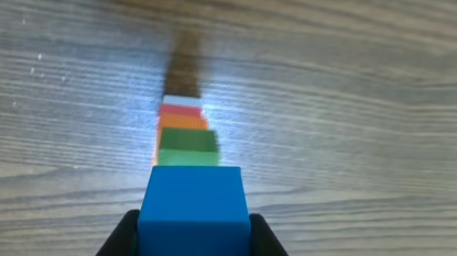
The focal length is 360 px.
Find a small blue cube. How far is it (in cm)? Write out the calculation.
Location: (194, 221)
Endpoints: (138, 235), (249, 235)
Apparent size = 249 − 138 = 111 px
Real size ≈ 2.5 cm
Depth = focal length × real size / apparent size = 360 × 2.5 / 111 = 8.1 cm
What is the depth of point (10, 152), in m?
0.252
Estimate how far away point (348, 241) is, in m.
0.287
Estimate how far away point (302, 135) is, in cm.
25.6
